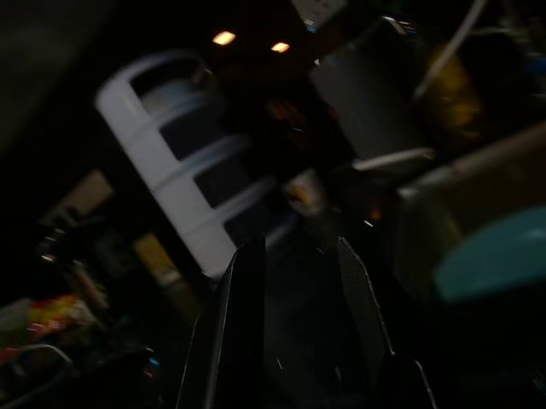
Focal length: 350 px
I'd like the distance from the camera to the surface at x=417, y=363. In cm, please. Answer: Somewhere near 6.3 cm.
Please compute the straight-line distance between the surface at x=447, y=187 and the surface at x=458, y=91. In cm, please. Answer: I get 16.7 cm.
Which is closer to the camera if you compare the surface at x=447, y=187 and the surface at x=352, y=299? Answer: That would be the surface at x=352, y=299.
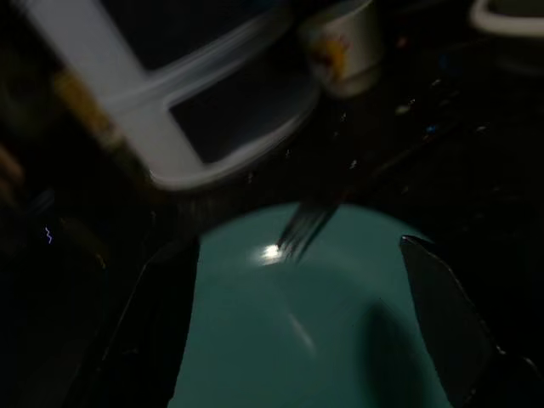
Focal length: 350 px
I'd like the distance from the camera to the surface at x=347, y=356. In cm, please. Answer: Somewhere near 16.2 cm.
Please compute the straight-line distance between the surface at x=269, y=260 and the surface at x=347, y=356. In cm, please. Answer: I get 8.1 cm.
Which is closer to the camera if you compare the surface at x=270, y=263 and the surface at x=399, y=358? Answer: That would be the surface at x=399, y=358.
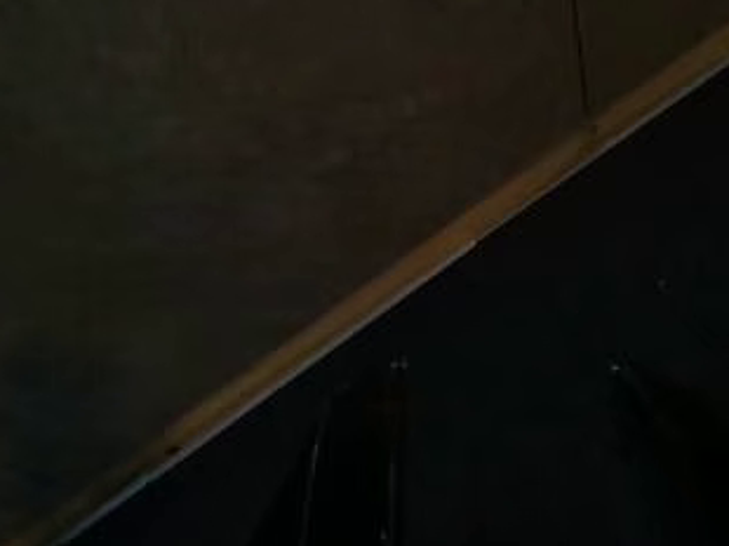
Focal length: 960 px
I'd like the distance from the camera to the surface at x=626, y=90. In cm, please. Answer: Somewhere near 79.5 cm.
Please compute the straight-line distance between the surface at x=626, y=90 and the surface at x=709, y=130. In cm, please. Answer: I get 7.7 cm.
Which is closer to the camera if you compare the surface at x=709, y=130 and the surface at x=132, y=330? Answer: That would be the surface at x=132, y=330.
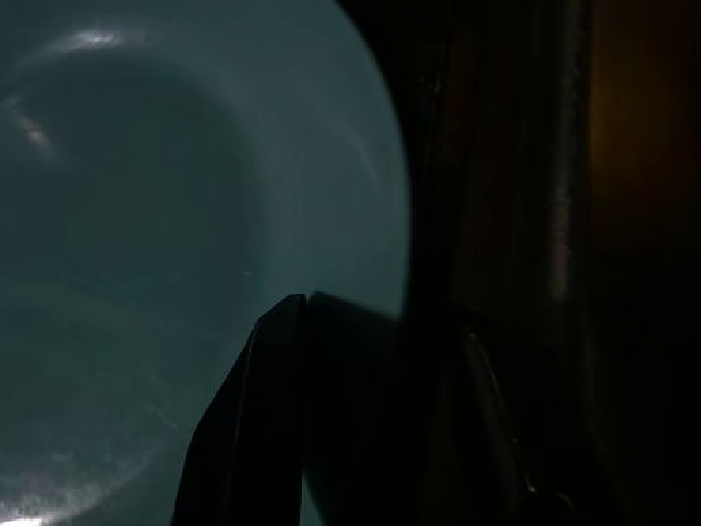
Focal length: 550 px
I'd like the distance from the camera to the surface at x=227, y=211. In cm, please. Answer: Somewhere near 12.6 cm.
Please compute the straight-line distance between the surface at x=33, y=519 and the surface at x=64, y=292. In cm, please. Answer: I get 5.0 cm.
